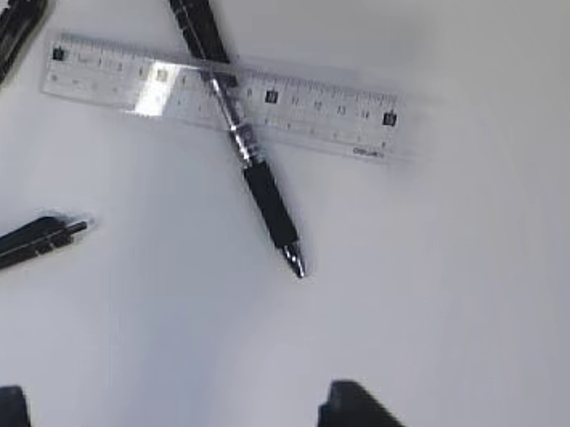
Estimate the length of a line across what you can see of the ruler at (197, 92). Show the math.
Actual size ≈ 16.2 cm
Endpoints: (45, 64), (401, 130)
Size in the image = √((401 − 45)² + (130 − 64)²) = 362 px
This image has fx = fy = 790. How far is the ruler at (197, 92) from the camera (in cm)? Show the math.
Distance = focal length × actual size ÷ size in the image = 790 × 16.2 ÷ 362 = 35.4 cm
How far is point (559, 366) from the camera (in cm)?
34.0
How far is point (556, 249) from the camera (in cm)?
34.0
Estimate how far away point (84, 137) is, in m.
0.36
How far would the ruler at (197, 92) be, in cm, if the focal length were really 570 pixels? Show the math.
Distance = focal length × actual size ÷ size in the image = 570 × 16.2 ÷ 362 = 25.5 cm
